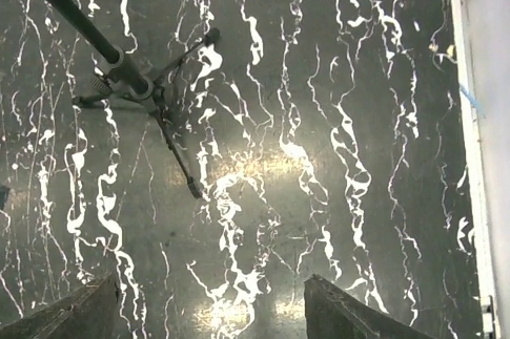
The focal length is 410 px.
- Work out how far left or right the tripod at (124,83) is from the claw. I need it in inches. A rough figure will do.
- Left 3 in.
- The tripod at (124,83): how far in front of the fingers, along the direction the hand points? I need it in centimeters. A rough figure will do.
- 24 cm.
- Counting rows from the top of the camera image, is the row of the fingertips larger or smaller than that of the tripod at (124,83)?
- Larger.
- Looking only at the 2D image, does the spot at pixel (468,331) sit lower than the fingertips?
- Yes.
